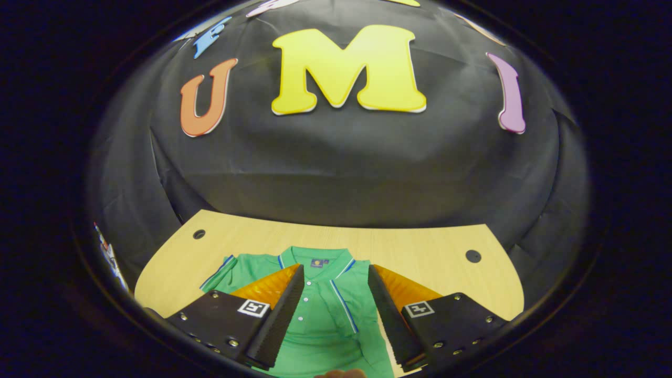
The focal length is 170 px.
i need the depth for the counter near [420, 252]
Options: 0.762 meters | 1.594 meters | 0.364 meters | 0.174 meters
0.364 meters
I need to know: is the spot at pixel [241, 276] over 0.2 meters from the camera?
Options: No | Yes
Yes
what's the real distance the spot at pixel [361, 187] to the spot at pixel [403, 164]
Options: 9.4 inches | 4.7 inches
4.7 inches
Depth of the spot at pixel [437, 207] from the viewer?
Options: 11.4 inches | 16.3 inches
16.3 inches
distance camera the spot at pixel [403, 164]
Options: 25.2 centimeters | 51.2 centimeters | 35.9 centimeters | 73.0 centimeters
35.9 centimeters
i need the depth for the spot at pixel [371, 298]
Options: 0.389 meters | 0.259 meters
0.259 meters
